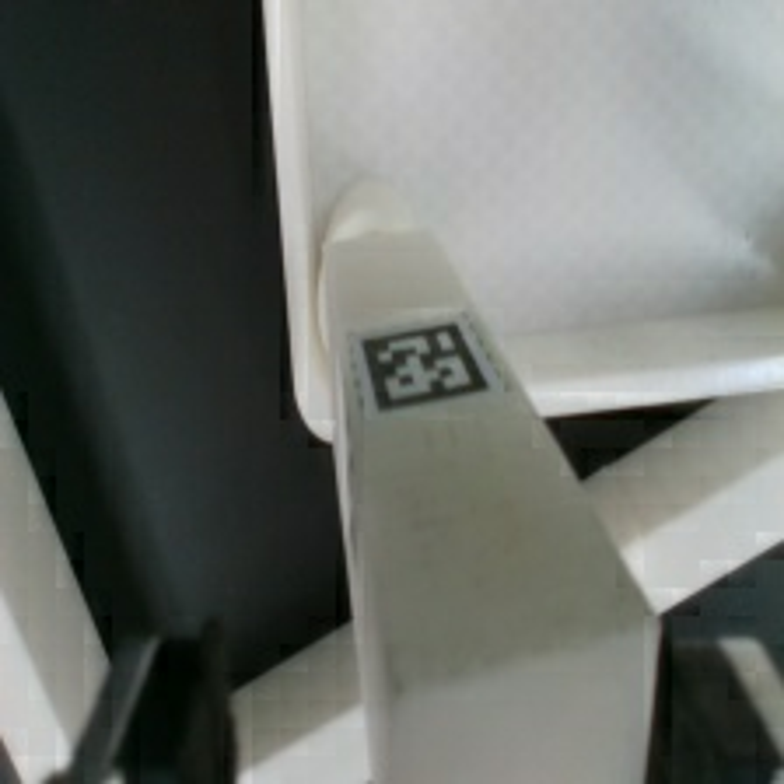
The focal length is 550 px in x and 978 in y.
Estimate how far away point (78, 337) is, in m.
0.194
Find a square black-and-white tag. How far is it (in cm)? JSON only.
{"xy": [432, 362], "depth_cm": 10.5}
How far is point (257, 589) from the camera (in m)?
0.220
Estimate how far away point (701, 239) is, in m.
0.196
